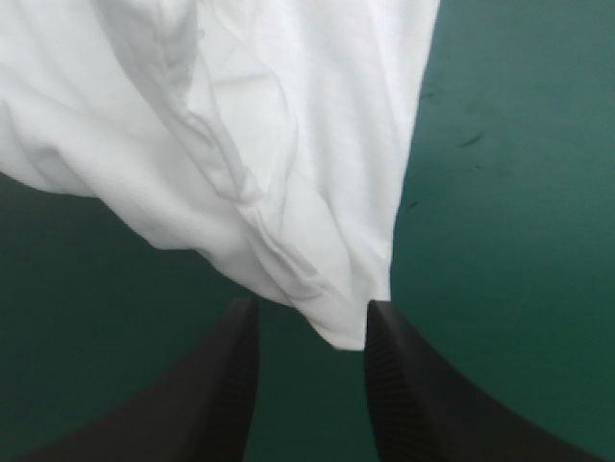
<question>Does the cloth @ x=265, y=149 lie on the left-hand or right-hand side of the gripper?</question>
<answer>Left</answer>
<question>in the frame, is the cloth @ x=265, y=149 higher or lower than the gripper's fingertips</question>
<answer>Higher</answer>
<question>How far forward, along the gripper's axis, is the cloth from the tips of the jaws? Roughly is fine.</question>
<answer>4 cm</answer>
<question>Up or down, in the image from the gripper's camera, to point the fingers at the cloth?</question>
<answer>Up</answer>
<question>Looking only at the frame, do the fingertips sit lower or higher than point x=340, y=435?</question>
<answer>Higher</answer>
